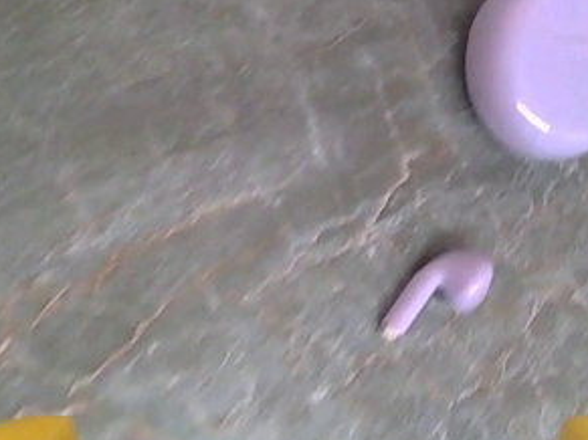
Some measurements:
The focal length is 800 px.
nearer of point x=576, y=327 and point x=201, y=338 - point x=201, y=338
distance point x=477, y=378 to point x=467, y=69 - 0.082 m
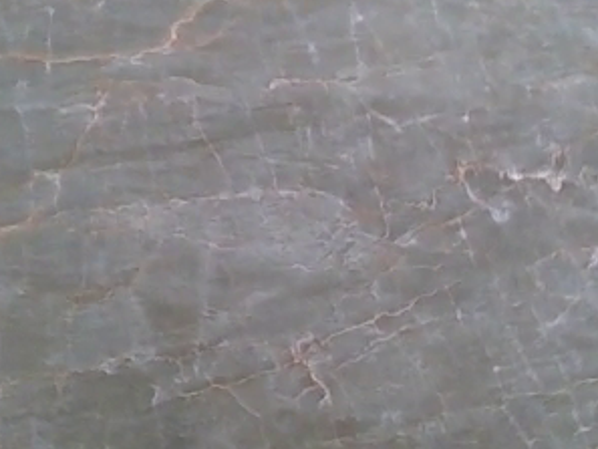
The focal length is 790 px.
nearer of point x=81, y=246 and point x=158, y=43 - point x=81, y=246
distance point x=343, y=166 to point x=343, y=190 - 0.011 m
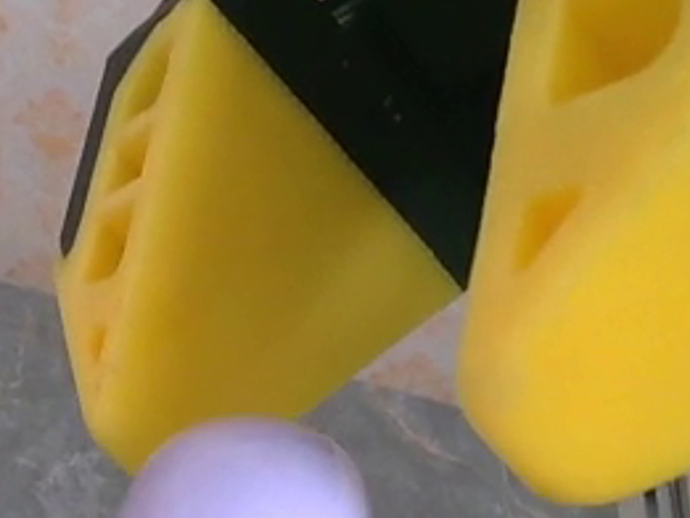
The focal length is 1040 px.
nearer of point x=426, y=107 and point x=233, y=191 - point x=233, y=191
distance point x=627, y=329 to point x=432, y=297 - 0.083 m
